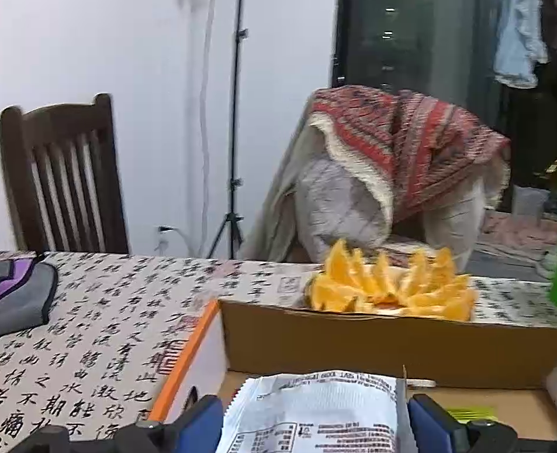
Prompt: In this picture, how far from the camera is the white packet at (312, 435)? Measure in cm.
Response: Roughly 12.4 cm from the viewpoint.

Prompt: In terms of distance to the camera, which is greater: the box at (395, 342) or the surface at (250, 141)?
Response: Looks like the surface at (250, 141).

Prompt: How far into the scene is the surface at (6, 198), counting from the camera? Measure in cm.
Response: Depth: 69.9 cm.

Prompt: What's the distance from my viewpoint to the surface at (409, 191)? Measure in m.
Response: It's roughly 1.010 m from the lens.

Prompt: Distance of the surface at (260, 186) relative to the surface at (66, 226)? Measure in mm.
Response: Looks like 966 mm.

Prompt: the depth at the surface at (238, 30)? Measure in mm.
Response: Looks like 1497 mm.

